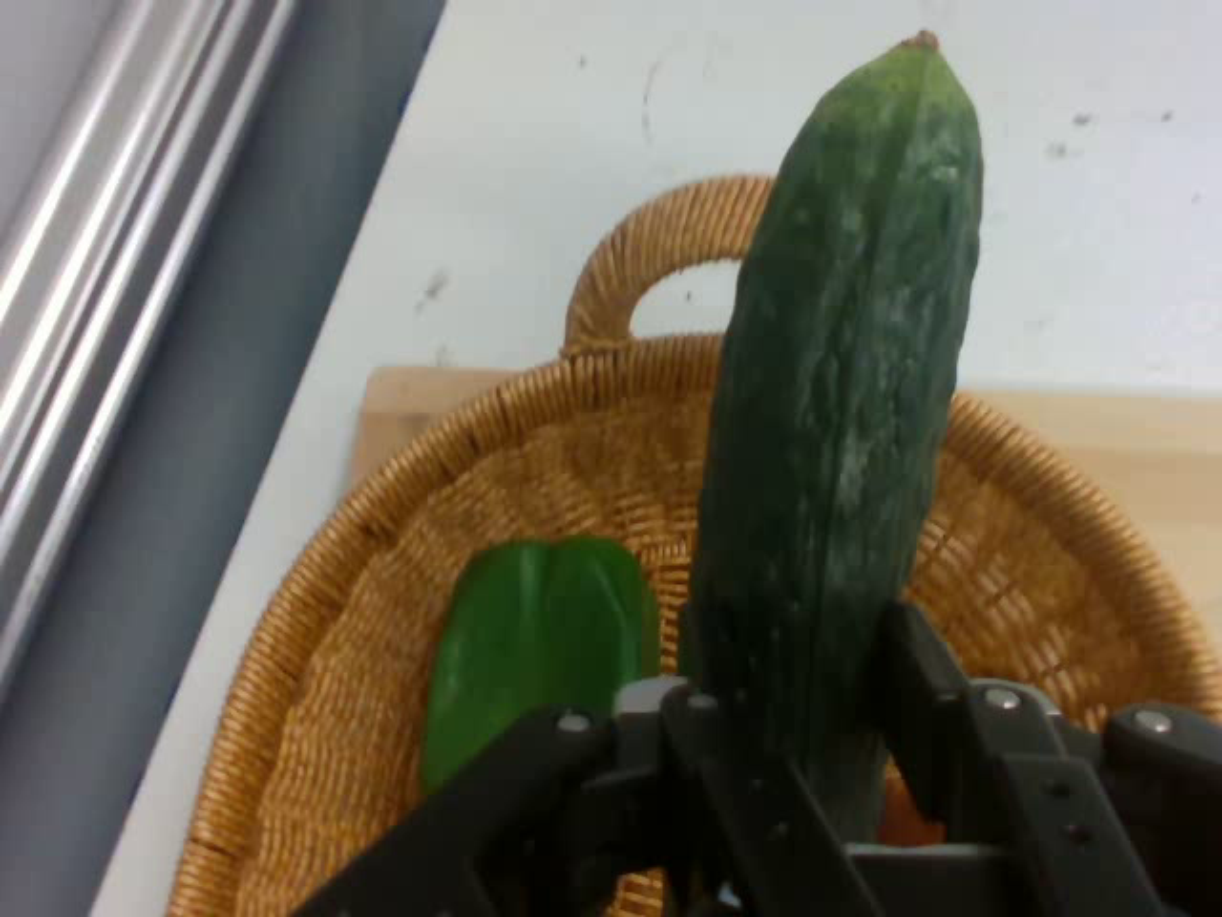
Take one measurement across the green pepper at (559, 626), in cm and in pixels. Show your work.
Real size ~ 6.6 cm
Endpoints: (430, 683), (647, 588)
Size in the image = sqrt((647 - 430)**2 + (683 - 588)**2) = 237 px
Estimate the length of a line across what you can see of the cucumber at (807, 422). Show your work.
Real size ~ 3.2 cm
Endpoints: (712, 406), (938, 445)
Size in the image = sqrt((938 - 712)**2 + (445 - 406)**2) = 229 px
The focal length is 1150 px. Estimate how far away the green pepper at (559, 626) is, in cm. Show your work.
Distance from the camera = focal length * real size / size in the image = 1150 * 6.6 / 237 = 32.0 cm
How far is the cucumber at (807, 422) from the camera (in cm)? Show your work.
Distance from the camera = focal length * real size / size in the image = 1150 * 3.2 / 229 = 16.1 cm
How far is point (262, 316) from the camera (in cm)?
52.1
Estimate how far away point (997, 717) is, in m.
0.13
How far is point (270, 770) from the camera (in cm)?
32.6
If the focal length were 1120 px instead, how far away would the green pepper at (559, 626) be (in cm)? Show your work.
Distance from the camera = focal length * real size / size in the image = 1120 * 6.6 / 237 = 31.2 cm
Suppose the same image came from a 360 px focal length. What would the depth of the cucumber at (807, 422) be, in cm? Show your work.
Distance from the camera = focal length * real size / size in the image = 360 * 3.2 / 229 = 5.0 cm
